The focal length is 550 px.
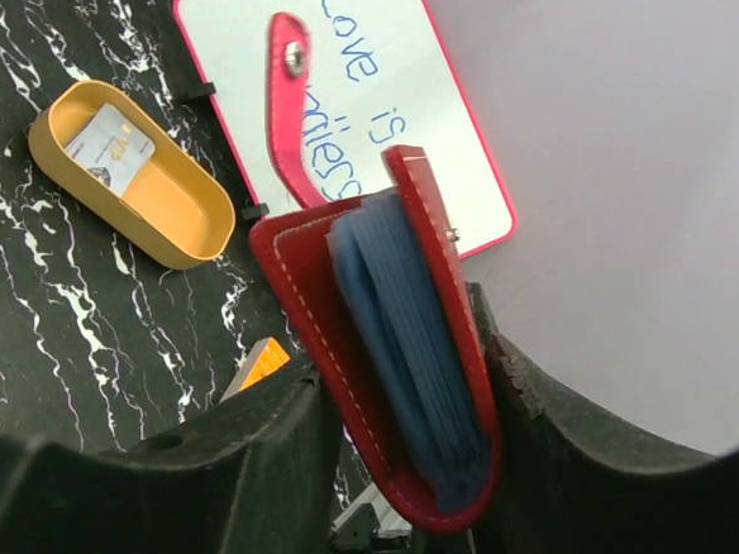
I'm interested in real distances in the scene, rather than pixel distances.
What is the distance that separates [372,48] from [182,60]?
9.05 inches

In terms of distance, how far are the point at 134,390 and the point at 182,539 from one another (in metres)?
0.485

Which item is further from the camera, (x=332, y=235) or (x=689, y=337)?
(x=689, y=337)

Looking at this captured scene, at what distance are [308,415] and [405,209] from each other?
0.131 feet

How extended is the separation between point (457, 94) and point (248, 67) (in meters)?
0.261

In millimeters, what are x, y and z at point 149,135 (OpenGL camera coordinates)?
(-213, 138, -556)

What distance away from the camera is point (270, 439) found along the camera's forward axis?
3.04 inches

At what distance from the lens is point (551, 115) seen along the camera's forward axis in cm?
66.7

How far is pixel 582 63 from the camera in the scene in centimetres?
63.8

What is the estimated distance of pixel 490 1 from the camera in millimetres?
677

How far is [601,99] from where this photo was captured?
634 mm

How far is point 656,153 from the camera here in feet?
2.021

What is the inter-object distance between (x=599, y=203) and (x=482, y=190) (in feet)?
0.482

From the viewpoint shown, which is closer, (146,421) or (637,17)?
(146,421)

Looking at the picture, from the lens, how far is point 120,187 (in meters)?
0.514

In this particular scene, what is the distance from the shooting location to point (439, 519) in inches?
4.28

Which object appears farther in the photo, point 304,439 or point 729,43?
point 729,43

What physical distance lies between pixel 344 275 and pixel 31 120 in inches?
19.81

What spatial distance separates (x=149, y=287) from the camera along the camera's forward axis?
21.26 inches

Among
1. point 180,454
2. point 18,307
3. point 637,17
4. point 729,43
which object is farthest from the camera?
point 637,17

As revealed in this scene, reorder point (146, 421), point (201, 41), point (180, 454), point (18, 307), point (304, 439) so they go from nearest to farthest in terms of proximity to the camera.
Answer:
point (180, 454)
point (304, 439)
point (18, 307)
point (146, 421)
point (201, 41)

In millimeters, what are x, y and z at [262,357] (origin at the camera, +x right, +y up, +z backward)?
(-112, -86, -599)

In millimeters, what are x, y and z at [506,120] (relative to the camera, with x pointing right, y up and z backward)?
(179, 203, -694)
